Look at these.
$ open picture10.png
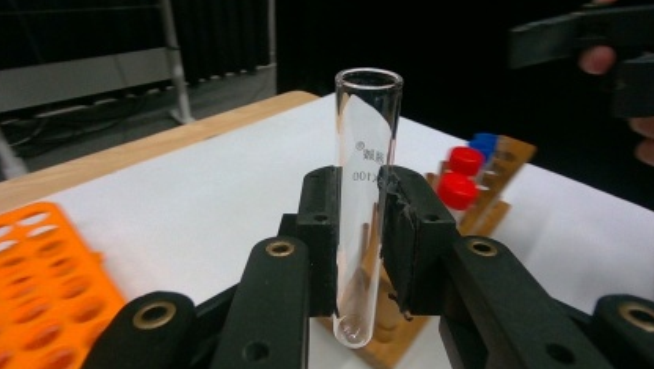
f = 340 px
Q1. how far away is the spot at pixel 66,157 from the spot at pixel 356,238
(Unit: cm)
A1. 179.6

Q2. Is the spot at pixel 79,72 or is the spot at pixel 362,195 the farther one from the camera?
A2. spot at pixel 79,72

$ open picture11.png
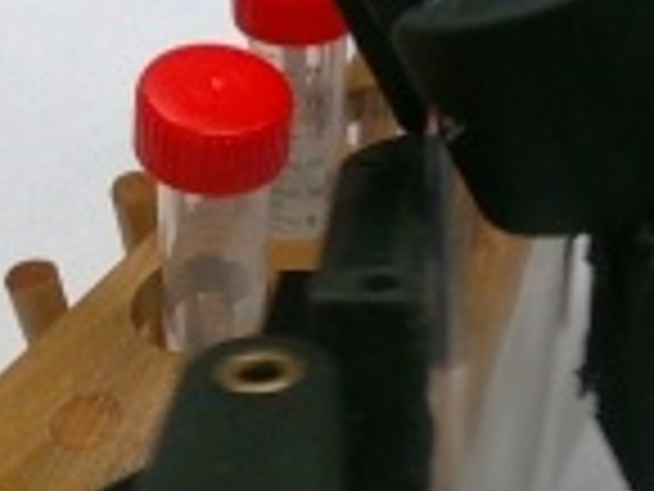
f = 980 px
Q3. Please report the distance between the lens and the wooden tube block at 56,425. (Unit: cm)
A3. 15.1

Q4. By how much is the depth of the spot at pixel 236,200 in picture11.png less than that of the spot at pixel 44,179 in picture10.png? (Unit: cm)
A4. 26.5

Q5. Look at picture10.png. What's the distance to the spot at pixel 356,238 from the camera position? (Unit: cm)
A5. 8.5

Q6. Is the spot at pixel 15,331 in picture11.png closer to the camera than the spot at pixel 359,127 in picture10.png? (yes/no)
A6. No.

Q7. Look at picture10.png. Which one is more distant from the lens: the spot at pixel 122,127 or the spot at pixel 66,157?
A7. spot at pixel 122,127

